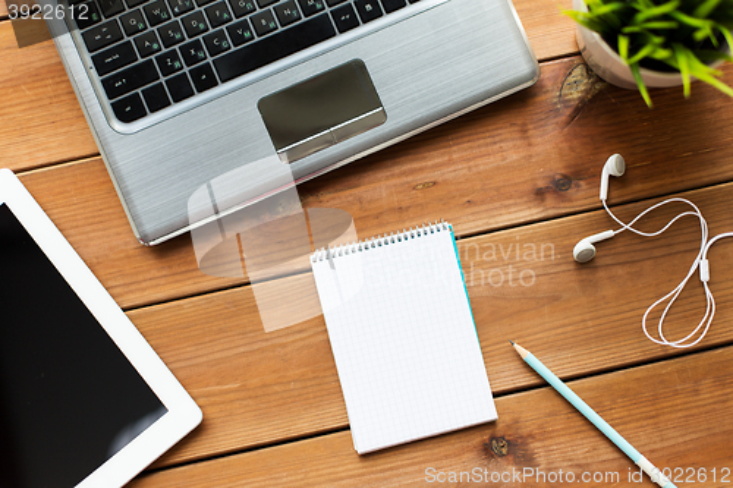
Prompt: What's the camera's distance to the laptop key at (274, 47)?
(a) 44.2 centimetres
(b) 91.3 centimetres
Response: (a) 44.2 centimetres

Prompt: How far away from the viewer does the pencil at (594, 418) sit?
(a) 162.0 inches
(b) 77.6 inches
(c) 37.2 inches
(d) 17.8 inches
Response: (d) 17.8 inches

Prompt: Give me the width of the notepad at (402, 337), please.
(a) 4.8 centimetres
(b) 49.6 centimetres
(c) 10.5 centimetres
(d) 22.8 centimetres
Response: (c) 10.5 centimetres

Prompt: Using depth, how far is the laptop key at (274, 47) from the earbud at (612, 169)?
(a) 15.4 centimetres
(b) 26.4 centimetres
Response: (b) 26.4 centimetres

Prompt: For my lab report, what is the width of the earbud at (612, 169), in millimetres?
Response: 14 millimetres

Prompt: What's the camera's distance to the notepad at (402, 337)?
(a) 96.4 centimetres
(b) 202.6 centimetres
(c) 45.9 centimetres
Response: (c) 45.9 centimetres

